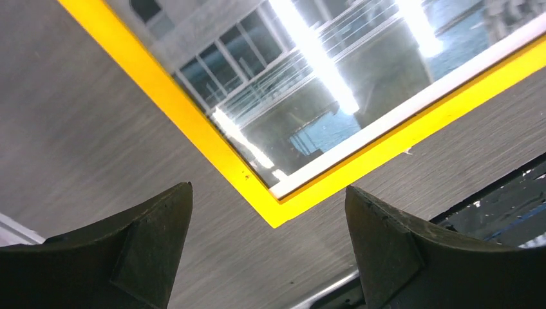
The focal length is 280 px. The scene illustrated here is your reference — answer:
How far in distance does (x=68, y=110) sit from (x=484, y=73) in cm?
33.0

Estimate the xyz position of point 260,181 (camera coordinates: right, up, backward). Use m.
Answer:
(-0.011, -0.023, -0.248)

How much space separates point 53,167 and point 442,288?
0.934ft

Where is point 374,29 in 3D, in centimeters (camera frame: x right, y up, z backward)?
(7.4, 9.2, -20.2)

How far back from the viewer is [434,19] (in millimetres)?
200

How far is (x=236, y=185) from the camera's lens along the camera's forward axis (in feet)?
0.80

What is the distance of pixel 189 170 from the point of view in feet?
0.82

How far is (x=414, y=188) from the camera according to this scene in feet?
0.93

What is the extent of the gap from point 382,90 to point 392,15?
0.179 feet

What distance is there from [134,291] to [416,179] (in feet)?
0.88

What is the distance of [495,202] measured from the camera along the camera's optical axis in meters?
0.30

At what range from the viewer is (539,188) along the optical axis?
0.974 ft

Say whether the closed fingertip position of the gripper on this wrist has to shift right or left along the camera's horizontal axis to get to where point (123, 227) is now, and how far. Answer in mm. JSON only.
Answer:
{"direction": "left", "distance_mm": 43}

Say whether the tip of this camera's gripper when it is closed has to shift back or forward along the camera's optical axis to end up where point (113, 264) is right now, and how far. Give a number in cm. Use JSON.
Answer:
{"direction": "back", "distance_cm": 7.3}

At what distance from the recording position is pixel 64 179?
24.1 centimetres

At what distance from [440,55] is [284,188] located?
16.6 centimetres

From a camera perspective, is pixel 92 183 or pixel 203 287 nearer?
pixel 92 183

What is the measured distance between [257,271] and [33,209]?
0.23 meters

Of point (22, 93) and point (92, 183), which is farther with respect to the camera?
point (92, 183)

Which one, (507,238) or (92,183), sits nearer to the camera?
(92,183)

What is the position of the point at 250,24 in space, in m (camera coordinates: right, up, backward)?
(-0.015, 0.093, -0.195)

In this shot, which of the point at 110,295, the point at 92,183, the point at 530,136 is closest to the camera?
the point at 110,295

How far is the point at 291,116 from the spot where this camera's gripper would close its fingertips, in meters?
0.09

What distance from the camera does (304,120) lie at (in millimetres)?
229

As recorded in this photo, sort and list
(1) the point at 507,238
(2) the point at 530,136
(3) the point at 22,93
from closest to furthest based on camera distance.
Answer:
(3) the point at 22,93, (2) the point at 530,136, (1) the point at 507,238

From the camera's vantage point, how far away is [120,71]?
0.21 m

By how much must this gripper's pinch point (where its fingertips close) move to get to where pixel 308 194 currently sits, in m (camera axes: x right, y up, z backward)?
(0.034, -0.016, -0.103)
